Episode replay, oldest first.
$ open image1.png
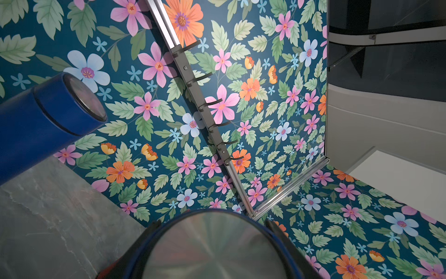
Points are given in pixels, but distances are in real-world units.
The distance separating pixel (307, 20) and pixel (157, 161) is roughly 27.4 inches.
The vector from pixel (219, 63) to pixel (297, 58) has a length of 12.8 inches.
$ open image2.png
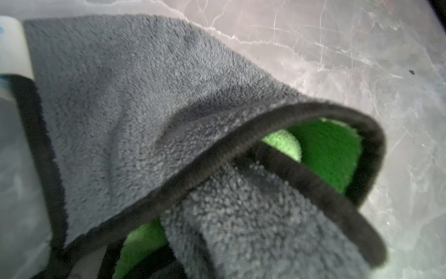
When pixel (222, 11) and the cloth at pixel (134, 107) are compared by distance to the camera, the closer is the cloth at pixel (134, 107).
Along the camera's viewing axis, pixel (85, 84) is 3.4 inches out.
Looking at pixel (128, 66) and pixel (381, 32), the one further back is pixel (381, 32).
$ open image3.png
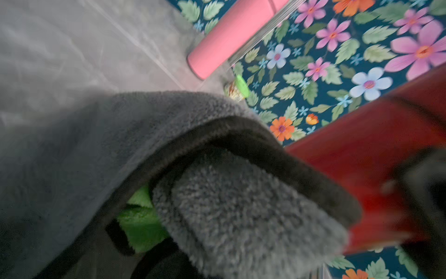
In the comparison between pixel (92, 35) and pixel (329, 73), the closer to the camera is pixel (92, 35).
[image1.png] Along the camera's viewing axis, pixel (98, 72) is 15.2 inches out.
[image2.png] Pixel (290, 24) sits 6.4 inches from the camera.
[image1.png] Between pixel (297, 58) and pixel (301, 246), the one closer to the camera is pixel (297, 58).
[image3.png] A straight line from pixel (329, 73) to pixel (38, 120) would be 27.1 inches long.
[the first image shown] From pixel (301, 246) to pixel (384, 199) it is 18.5 inches.
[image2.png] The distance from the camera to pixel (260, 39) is 5.8 inches.
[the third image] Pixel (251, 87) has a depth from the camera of 26.8 inches.
